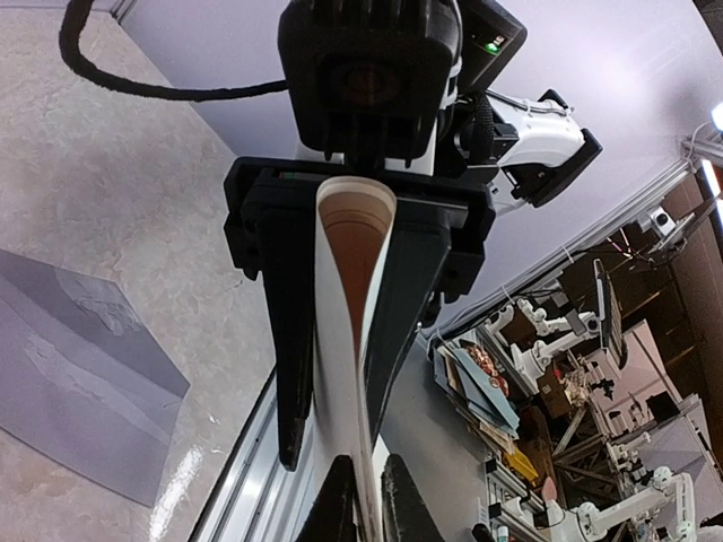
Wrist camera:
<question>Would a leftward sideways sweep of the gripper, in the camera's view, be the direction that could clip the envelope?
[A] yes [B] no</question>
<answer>[A] yes</answer>
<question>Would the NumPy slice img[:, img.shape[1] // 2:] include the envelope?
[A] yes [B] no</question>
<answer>[B] no</answer>
